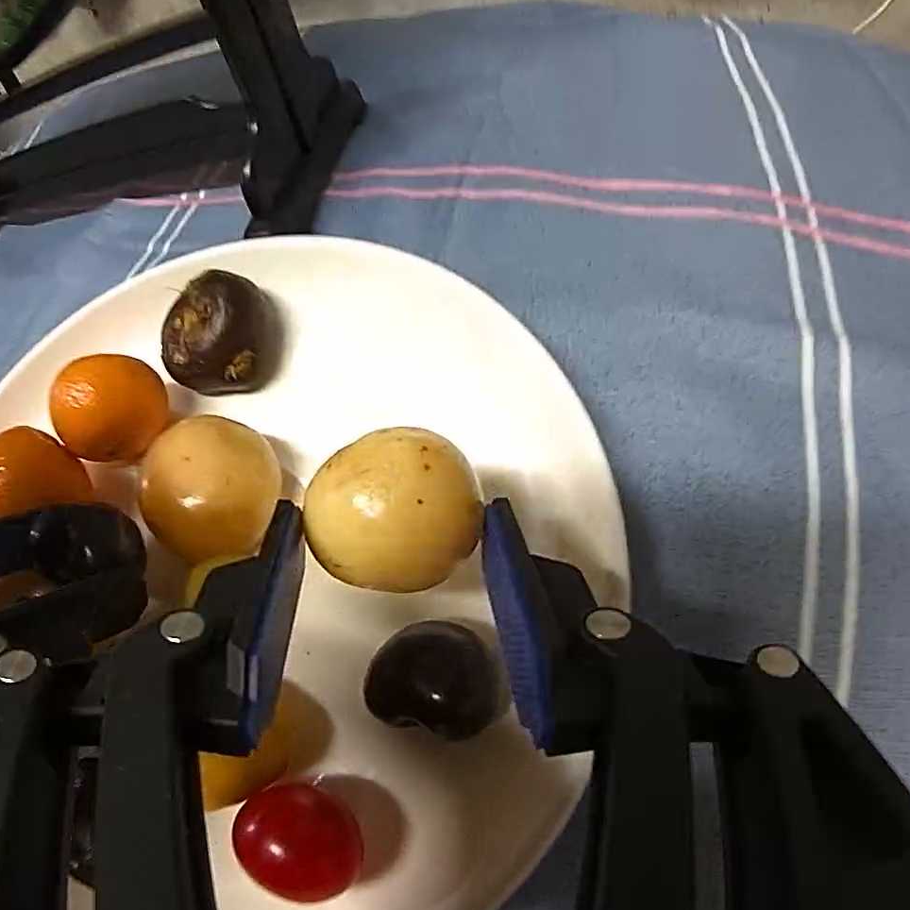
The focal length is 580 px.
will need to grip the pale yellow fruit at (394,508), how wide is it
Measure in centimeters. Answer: 3.7
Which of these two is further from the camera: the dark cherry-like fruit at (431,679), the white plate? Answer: white plate
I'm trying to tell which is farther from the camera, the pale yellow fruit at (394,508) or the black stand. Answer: black stand
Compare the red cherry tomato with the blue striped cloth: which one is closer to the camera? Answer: red cherry tomato
